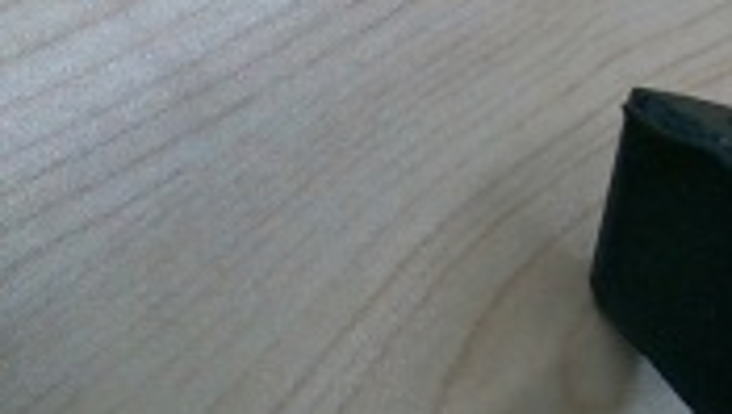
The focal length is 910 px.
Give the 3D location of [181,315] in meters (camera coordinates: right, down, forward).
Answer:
(-0.020, 0.012, 0.097)

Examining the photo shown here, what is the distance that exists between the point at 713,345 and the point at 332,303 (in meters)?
0.036

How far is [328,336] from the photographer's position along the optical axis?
10.0 cm

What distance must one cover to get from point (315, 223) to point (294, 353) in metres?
0.015

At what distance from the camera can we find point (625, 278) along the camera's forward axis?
10.0cm

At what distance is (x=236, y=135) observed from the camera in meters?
0.106

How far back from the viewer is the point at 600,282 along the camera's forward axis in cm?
10.8

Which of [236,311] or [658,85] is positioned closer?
[236,311]

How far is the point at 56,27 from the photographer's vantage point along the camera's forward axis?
0.106 metres

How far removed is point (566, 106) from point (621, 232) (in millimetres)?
26

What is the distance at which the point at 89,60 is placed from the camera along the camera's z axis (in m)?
0.105

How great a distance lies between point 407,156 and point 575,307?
25 millimetres

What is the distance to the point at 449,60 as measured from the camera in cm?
11.6

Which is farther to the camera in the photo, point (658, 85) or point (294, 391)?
point (658, 85)

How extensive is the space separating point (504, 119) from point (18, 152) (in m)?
0.058

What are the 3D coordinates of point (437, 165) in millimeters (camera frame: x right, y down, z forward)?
(8, -5, 111)

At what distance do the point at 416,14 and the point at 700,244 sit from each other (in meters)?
0.047

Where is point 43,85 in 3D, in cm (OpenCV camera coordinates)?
(-3.8, -1.4, 10.3)

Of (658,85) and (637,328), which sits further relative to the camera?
(658,85)

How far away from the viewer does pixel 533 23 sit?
12.1cm

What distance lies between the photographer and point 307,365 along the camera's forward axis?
0.099 m
